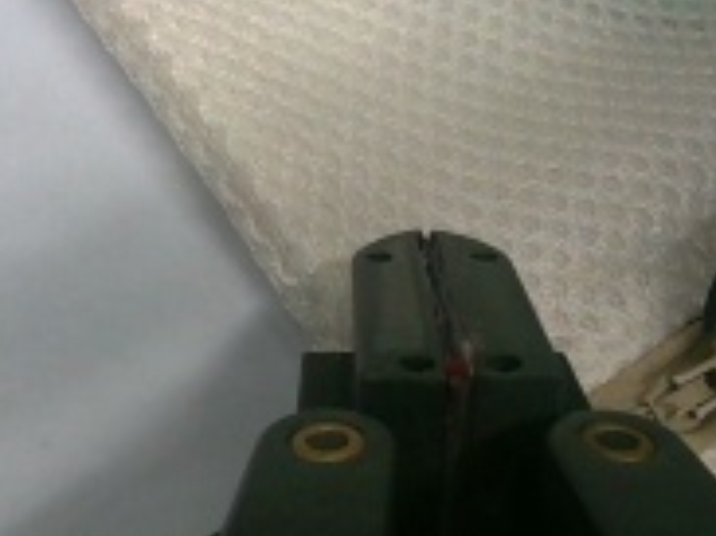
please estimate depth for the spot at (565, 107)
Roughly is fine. About 13 centimeters
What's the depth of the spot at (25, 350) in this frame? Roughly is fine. About 11 centimeters
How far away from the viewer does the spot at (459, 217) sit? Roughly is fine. About 12 centimeters
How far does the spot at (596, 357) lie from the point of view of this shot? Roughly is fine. About 11 centimeters
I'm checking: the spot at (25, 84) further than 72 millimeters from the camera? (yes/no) Yes
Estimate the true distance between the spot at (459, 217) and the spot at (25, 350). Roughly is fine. About 6 centimeters
